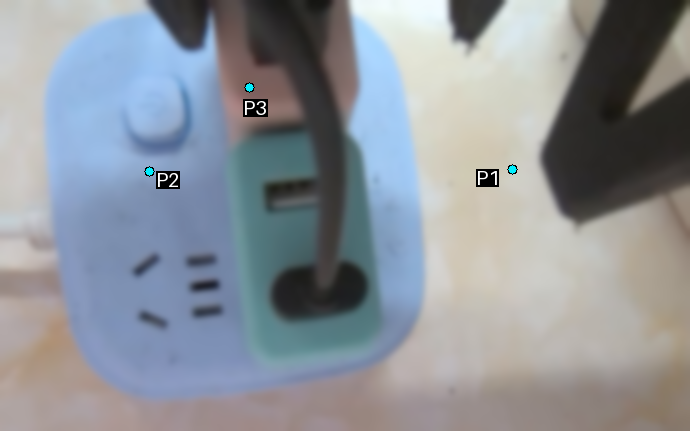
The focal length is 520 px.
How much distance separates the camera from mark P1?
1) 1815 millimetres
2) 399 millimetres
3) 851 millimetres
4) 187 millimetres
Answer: 4
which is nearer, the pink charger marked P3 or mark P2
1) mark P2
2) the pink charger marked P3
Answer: 2
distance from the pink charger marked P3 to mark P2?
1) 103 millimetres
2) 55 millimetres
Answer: 2
